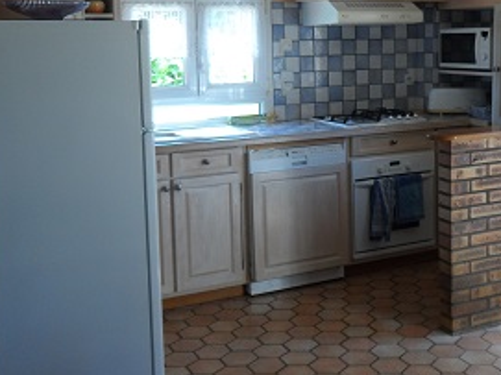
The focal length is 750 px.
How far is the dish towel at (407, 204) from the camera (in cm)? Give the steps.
Opposite edges: (409, 172), (409, 228)
Actual size ≈ 34.8 cm
Apparent size = 228 - 172 = 56 px
Distance = focal length · actual size / apparent size = 750 · 34.8 / 56 = 466.1 cm
